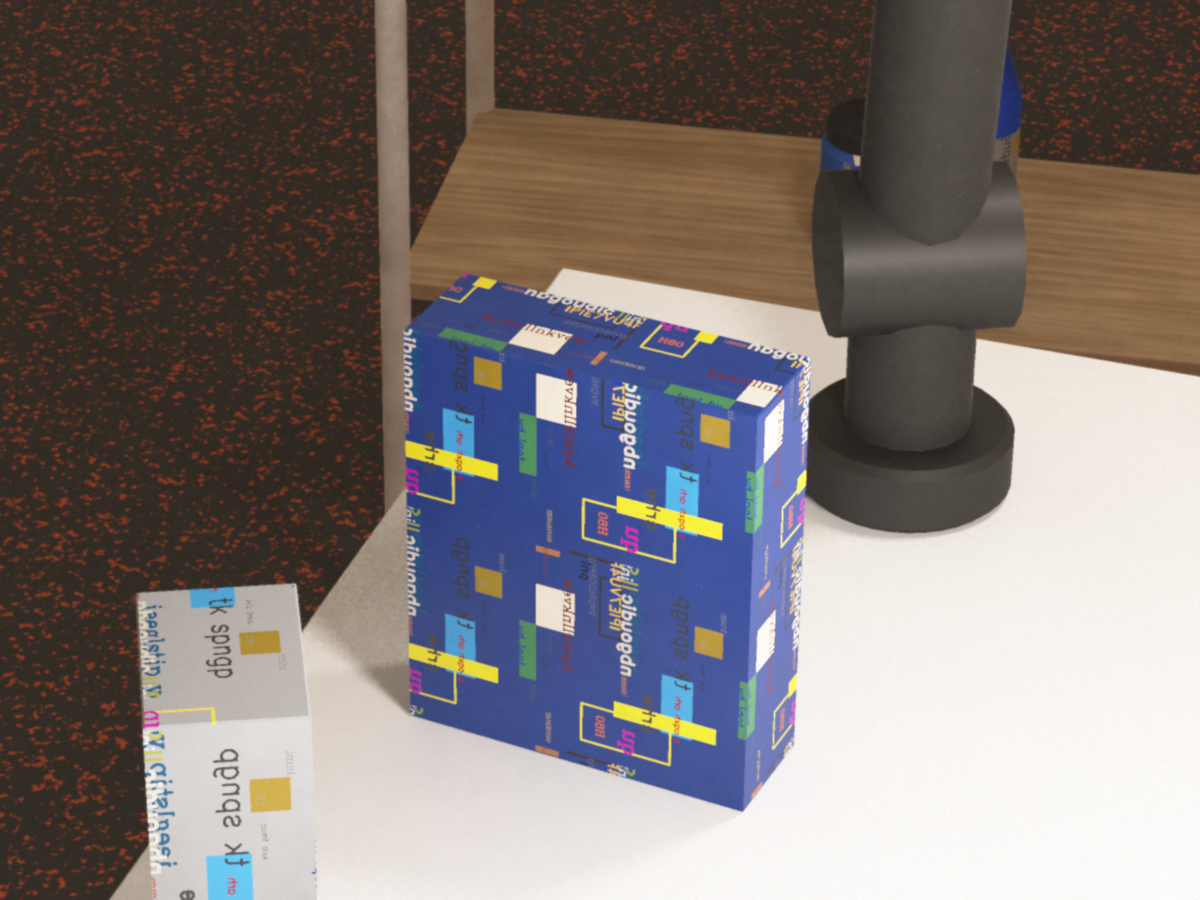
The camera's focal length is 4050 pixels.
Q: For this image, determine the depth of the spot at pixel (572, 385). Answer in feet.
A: 5.5 ft
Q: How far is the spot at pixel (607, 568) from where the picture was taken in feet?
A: 5.6 ft
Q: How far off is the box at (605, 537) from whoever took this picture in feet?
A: 5.6 ft
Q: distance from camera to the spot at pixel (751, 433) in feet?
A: 5.4 ft
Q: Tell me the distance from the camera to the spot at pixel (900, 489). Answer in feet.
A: 6.3 ft
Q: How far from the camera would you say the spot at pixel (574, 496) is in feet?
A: 5.6 ft
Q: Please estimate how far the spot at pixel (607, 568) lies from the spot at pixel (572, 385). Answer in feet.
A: 0.3 ft
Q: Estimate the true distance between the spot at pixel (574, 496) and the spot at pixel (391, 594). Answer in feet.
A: 0.7 ft
